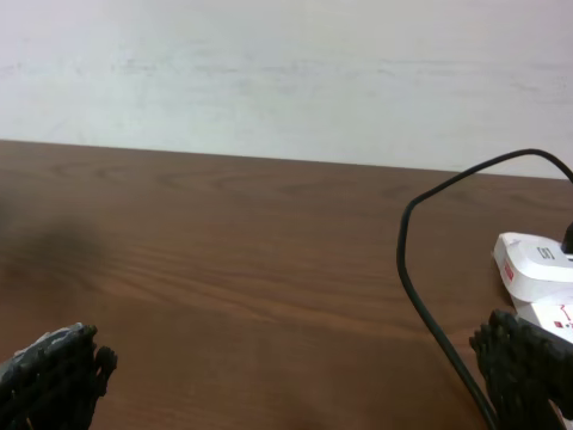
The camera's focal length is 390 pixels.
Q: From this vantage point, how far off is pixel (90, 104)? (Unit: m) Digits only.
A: 0.650
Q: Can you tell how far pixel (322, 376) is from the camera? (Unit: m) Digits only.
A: 0.282
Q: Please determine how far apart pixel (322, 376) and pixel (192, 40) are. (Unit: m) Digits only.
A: 0.493
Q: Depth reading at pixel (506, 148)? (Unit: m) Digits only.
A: 0.558
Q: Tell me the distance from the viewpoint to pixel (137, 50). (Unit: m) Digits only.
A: 0.585
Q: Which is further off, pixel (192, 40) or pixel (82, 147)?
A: pixel (82, 147)
